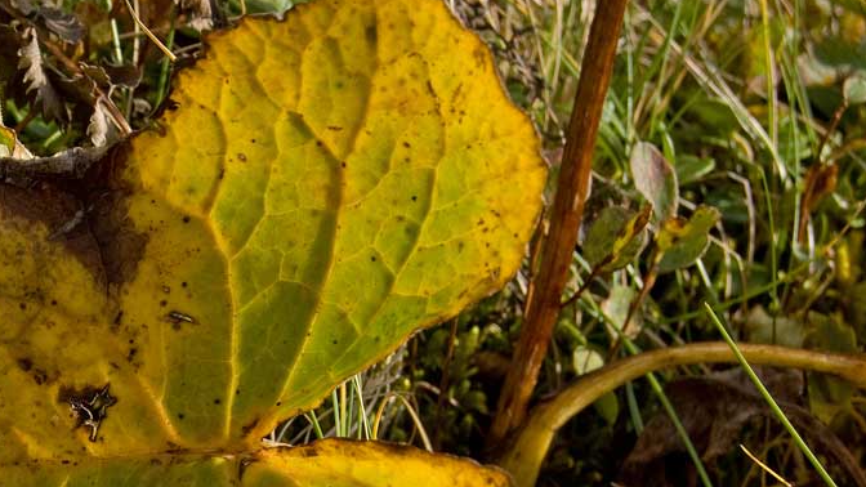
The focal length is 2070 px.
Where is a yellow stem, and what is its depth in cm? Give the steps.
Pixel: (632, 370)
Edges: (499, 463), (861, 357)
Apparent size = sqrt((861 - 499)**2 + (463 - 357)**2) = 377 px
True size ~ 5.5 cm
Distance from the camera = focal length * true size / apparent size = 2070 * 5.5 / 377 = 30.2 cm
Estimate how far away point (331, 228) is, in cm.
24.9
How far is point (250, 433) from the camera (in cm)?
25.4
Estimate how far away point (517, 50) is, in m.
0.369
